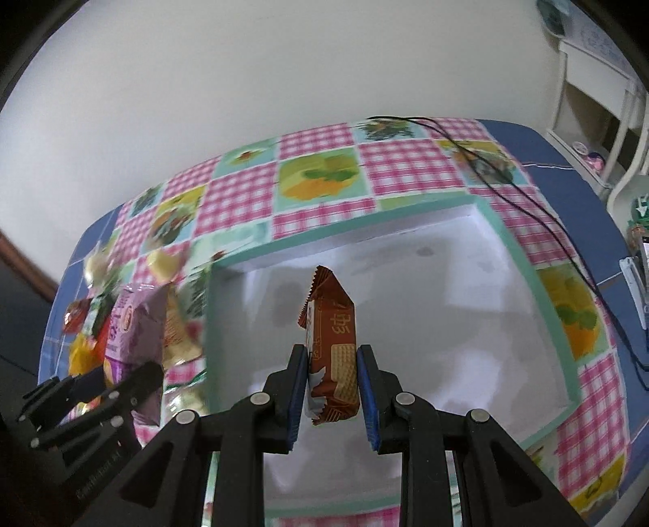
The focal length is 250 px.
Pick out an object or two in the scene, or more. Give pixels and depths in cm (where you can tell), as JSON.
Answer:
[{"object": "purple packet", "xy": [130, 324]}, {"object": "white box", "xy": [446, 324], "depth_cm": 19.1}, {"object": "black cable", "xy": [525, 198]}, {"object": "brown wafer packet", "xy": [335, 345], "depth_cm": 11.2}]

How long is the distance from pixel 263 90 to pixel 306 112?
8.8cm

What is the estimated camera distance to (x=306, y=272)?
0.789 feet

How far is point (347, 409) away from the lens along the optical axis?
96mm

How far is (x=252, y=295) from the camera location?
9.39 inches

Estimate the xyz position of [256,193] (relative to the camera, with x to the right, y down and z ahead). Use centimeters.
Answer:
(-10.0, -12.7, 31.7)

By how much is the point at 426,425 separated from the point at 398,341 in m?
0.135

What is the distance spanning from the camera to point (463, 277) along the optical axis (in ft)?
0.682

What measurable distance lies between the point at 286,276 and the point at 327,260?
0.043 meters

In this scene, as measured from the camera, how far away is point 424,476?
0.140 feet

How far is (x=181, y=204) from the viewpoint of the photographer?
0.351 meters

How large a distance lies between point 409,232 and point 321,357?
7.16 inches

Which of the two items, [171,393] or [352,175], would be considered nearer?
[171,393]

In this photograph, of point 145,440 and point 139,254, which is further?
point 139,254

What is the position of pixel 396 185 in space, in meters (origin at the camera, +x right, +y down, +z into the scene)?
(0.083, -0.122, 0.279)

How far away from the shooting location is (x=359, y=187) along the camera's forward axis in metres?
0.287

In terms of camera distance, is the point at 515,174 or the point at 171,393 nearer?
the point at 171,393

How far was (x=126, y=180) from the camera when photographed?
0.400 meters
